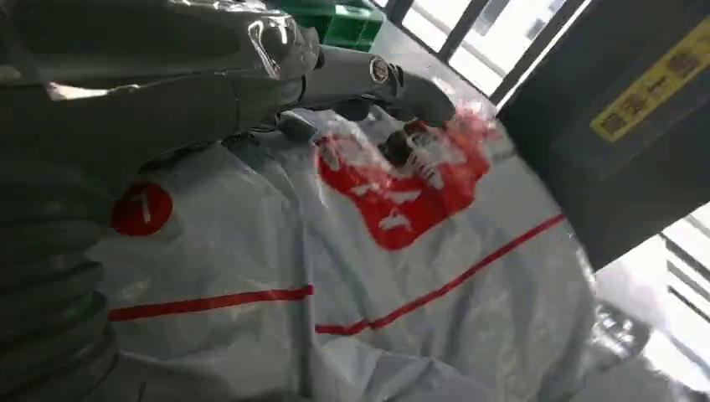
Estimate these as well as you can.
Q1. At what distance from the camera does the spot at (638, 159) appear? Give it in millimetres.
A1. The spot at (638, 159) sits about 217 millimetres away.

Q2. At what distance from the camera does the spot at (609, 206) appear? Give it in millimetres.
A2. The spot at (609, 206) sits about 231 millimetres away.

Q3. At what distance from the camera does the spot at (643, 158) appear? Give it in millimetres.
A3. The spot at (643, 158) sits about 216 millimetres away.

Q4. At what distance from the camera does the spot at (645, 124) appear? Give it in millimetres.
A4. The spot at (645, 124) sits about 213 millimetres away.

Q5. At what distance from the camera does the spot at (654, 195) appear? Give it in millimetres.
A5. The spot at (654, 195) sits about 215 millimetres away.

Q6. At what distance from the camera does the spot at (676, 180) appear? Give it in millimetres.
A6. The spot at (676, 180) sits about 208 millimetres away.

